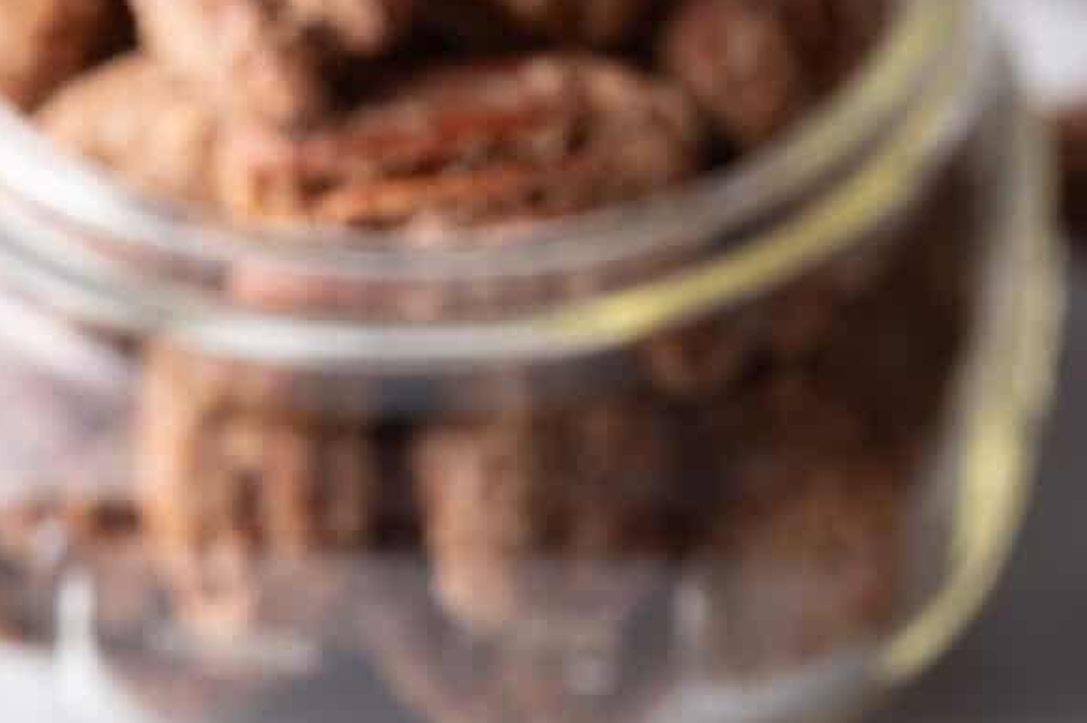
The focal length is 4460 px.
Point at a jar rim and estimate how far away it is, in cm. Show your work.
Pixel: (634, 240)
Edges: (4, 265), (986, 10)
Apparent span = √((986 − 4)² + (265 − 10)²) = 1015 px
Actual span ≈ 7.6 cm
Depth = focal length × actual span / apparent span = 4460 × 7.6 / 1015 = 33.4 cm
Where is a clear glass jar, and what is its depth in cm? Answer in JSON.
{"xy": [448, 392], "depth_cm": 32.6}
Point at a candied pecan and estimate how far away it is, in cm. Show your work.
Pixel: (476, 147)
Edges: (225, 182), (696, 118)
Apparent span = √((696 − 225)² + (182 − 118)²) = 475 px
Actual span ≈ 3.5 cm
Depth = focal length × actual span / apparent span = 4460 × 3.5 / 475 = 32.9 cm
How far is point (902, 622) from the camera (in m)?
0.347
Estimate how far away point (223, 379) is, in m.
0.328
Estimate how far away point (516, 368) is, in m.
0.326
